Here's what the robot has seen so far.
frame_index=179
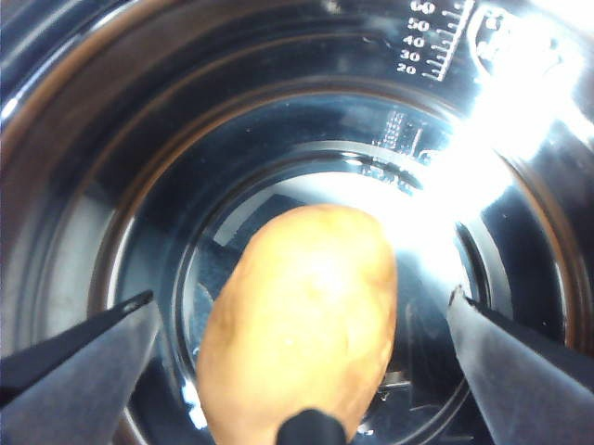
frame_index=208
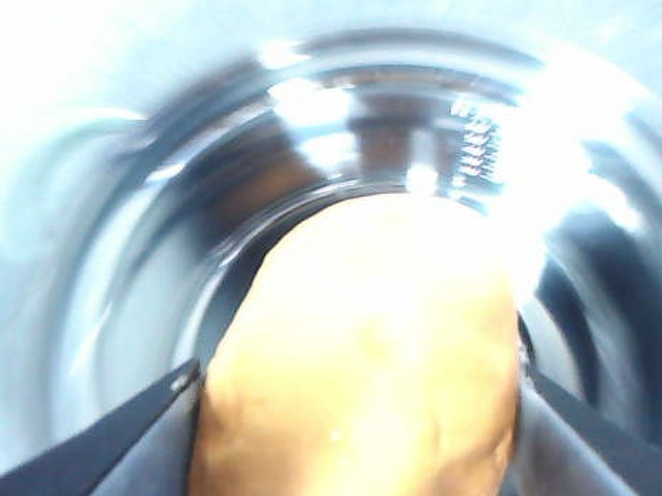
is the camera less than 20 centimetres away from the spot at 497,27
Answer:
no
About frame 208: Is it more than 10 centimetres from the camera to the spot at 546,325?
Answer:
yes
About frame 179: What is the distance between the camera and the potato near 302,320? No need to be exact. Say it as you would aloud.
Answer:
eleven centimetres
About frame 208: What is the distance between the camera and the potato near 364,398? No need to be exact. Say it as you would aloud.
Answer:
nine centimetres
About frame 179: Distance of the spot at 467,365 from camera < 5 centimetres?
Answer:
no
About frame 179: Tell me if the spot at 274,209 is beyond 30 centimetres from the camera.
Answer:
no
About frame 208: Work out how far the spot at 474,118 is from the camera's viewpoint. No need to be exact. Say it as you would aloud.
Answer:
twenty-five centimetres
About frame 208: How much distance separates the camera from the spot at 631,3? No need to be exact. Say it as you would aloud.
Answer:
thirty-nine centimetres
